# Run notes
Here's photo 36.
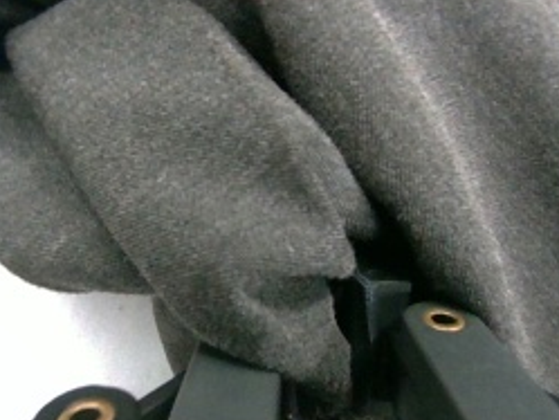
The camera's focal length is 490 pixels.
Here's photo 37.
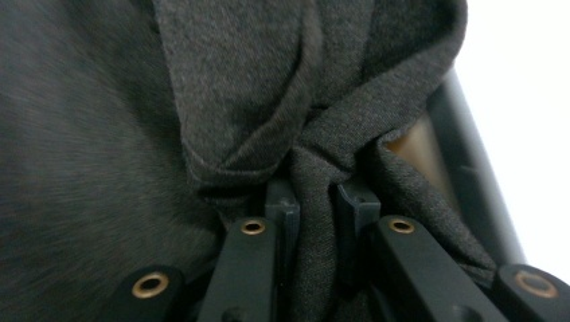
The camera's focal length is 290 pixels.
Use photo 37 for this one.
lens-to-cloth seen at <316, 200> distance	8.1 cm
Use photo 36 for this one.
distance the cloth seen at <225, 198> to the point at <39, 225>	3.3 cm
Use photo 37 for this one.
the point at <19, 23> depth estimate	10.9 cm
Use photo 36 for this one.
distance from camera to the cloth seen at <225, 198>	7.1 cm
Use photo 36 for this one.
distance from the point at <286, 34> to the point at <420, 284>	4.5 cm
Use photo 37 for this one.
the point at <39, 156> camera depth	9.7 cm
